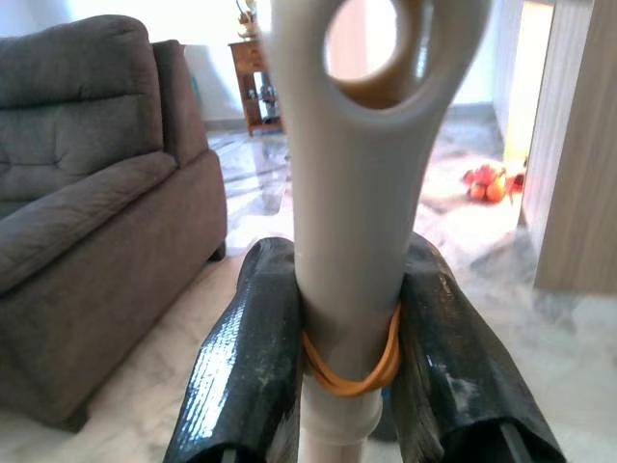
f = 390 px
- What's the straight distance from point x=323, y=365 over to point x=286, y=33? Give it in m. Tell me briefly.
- Around 0.064 m.
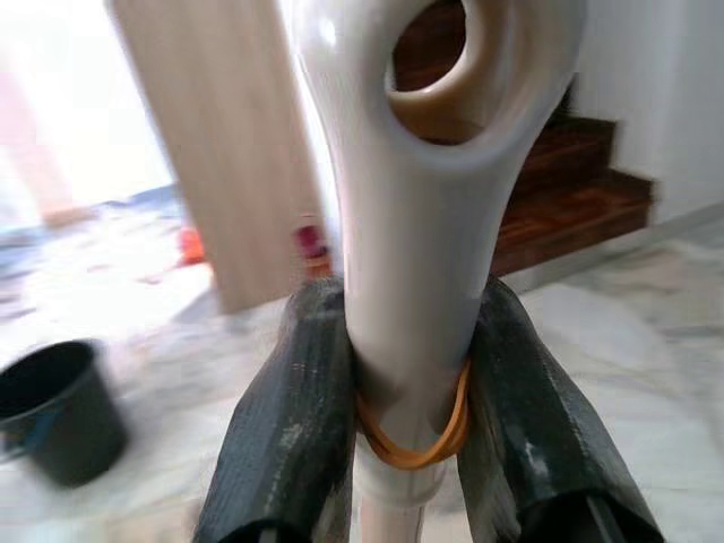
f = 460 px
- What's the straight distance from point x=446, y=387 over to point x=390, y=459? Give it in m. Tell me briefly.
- Around 0.016 m.
